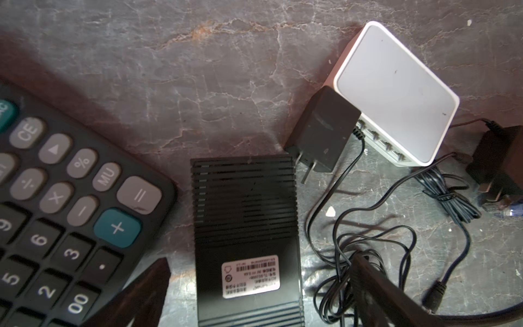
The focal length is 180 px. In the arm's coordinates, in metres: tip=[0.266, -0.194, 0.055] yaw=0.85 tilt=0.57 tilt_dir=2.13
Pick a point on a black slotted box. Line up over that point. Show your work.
Black slotted box: at (246, 226)
Where the gripper would land: (251, 251)
Offset right in the picture ≈ -0.003 m
Offset up in the picture ≈ 0.014 m
Picture right, in the arm's axes = (cos(yaw), sin(yaw)) = (cos(0.85), sin(0.85)) = (0.660, 0.751)
Picture up, in the arm's axes = (-sin(yaw), cos(yaw)) = (-0.751, 0.660)
Move = offset right × picture right + offset up × picture up = -0.003 × (0.660, 0.751) + 0.014 × (-0.751, 0.660) = (-0.012, 0.007) m
Target = tip + move = (0.266, -0.194) + (-0.012, 0.007) = (0.254, -0.187) m
Distance to move = √((-0.012)² + 0.007²) = 0.014 m
Lined up already (within 0.02 m)? 0.014 < 0.02, so yes
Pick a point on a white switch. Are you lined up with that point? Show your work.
White switch: at (396, 93)
Where the gripper would land: (251, 251)
Offset right in the picture ≈ 0.117 m
Offset up in the picture ≈ 0.104 m
Picture right, in the arm's axes = (cos(yaw), sin(yaw)) = (cos(0.85), sin(0.85)) = (0.660, 0.751)
Picture up, in the arm's axes = (-sin(yaw), cos(yaw)) = (-0.751, 0.660)
Move = offset right × picture right + offset up × picture up = 0.117 × (0.660, 0.751) + 0.104 × (-0.751, 0.660) = (-0.001, 0.157) m
Target = tip + move = (0.266, -0.194) + (-0.001, 0.157) = (0.265, -0.037) m
Distance to move = √((-0.001)² + 0.157²) = 0.157 m
Lined up (within 0.02 m)? 0.157 ≥ 0.02, so no
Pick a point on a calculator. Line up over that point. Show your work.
Calculator: at (57, 212)
Where the gripper would land: (251, 251)
Offset right in the picture ≈ -0.109 m
Offset up in the picture ≈ 0.025 m
Picture right, in the arm's axes = (cos(yaw), sin(yaw)) = (cos(0.85), sin(0.85)) = (0.660, 0.751)
Picture up, in the arm's axes = (-sin(yaw), cos(yaw)) = (-0.751, 0.660)
Move = offset right × picture right + offset up × picture up = -0.109 × (0.660, 0.751) + 0.025 × (-0.751, 0.660) = (-0.091, -0.065) m
Target = tip + move = (0.266, -0.194) + (-0.091, -0.065) = (0.175, -0.259) m
Distance to move = √((-0.091)² + (-0.065)²) = 0.112 m
Lined up already (within 0.02 m)? 0.112 ≥ 0.02, so no
